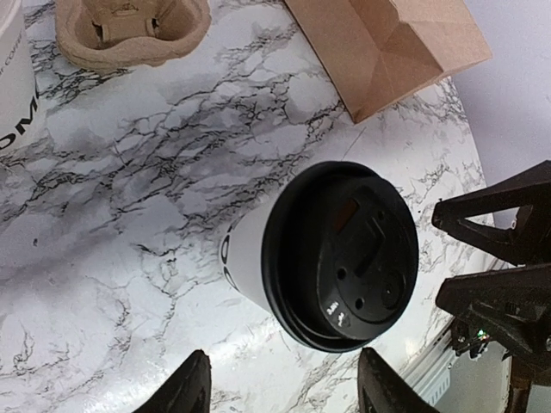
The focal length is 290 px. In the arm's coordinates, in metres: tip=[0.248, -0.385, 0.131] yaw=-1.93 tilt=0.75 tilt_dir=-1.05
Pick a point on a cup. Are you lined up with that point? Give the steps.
Cup: pixel (324, 255)
Where the gripper would land if lowered vertically: (197, 304)
Error right in the image ≈ 0.016 m
Error up in the image ≈ 0.038 m
Image right, in the arm's axes = (cos(yaw), sin(yaw)) = (cos(-1.93), sin(-1.93)) = (-0.352, -0.936)
Image up, in the arm's axes = (-sin(yaw), cos(yaw)) = (0.936, -0.352)
Move = error right * image right + error up * image up = 0.016 * (-0.352, -0.936) + 0.038 * (0.936, -0.352) = (0.030, -0.028) m
New position = tip + move = (0.248, -0.385) + (0.030, -0.028) = (0.278, -0.413) m
Length of the move = sqrt(0.030^2 + (-0.028)^2) = 0.041 m
Lined up (within 0.02 m)? 0.041 >= 0.02, so no
